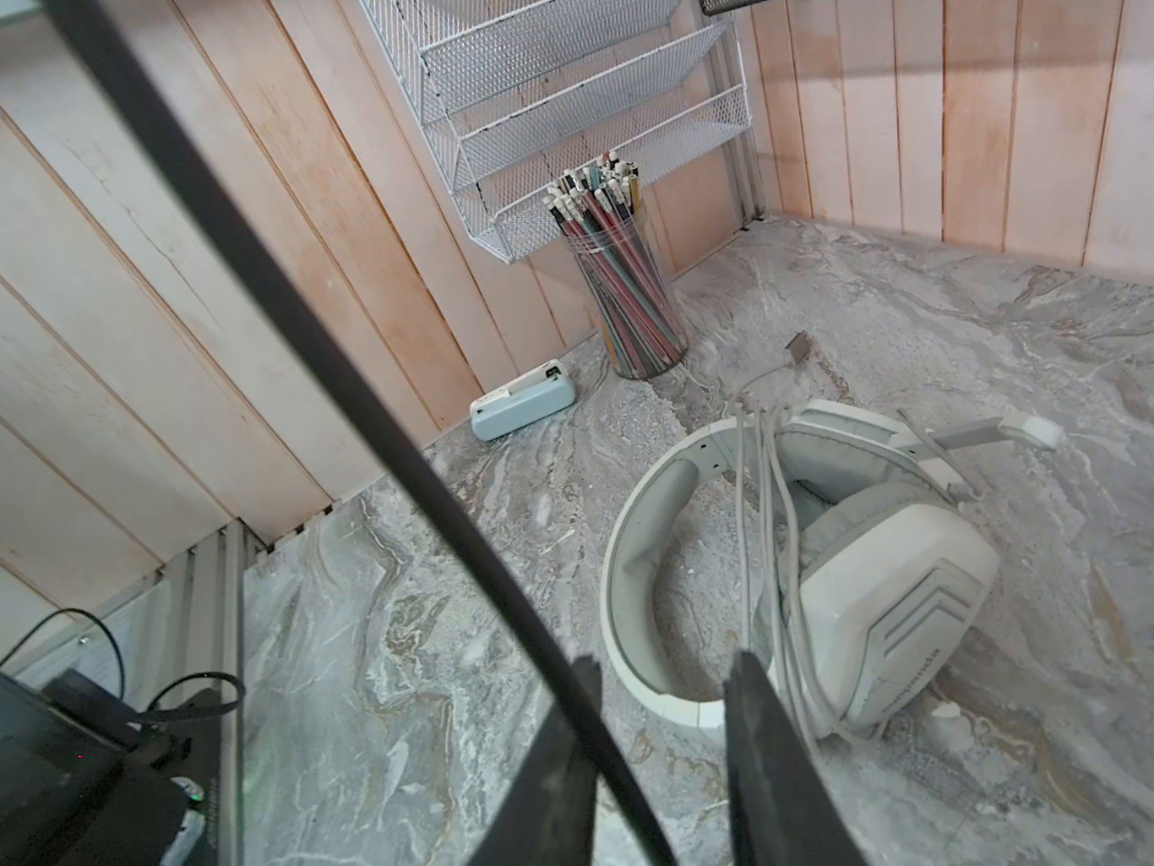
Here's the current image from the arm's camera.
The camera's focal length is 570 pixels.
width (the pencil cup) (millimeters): 68
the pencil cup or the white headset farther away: pencil cup
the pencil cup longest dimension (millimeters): 152
